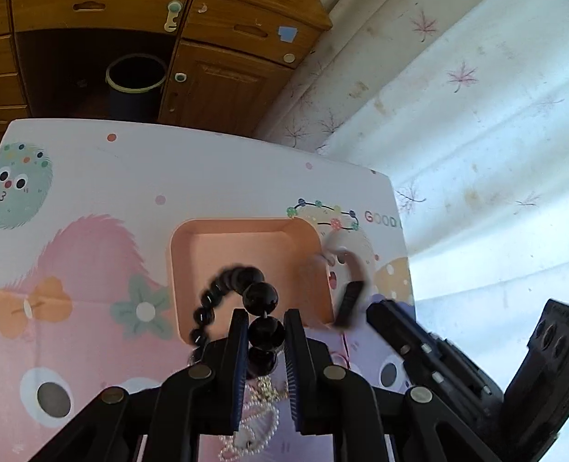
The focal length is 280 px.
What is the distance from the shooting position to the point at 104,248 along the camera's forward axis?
263 millimetres

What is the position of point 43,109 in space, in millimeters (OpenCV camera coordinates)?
(-878, -478, 697)

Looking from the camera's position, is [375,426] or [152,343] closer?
[375,426]

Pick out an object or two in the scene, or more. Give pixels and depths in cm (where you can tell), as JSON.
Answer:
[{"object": "cartoon-printed table", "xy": [88, 174], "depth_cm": 27.5}, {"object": "watch", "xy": [348, 289]}, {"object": "peach tray", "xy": [189, 257], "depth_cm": 30.3}]

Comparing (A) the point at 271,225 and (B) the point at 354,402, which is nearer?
(B) the point at 354,402

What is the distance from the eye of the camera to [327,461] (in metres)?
0.294

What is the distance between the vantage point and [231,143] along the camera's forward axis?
1.265 feet

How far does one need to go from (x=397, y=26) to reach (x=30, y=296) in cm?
70.4

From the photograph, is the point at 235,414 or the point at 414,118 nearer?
the point at 235,414

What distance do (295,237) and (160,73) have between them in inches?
38.01

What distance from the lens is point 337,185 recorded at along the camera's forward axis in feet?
1.503

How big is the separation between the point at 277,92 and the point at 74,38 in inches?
33.51

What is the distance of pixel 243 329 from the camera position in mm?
104

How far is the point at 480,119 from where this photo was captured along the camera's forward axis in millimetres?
365

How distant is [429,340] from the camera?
0.165 metres

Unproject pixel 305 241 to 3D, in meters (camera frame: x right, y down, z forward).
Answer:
(0.027, 0.013, 0.357)

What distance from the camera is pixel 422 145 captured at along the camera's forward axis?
0.469 m

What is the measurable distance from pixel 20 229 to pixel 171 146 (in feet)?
0.723
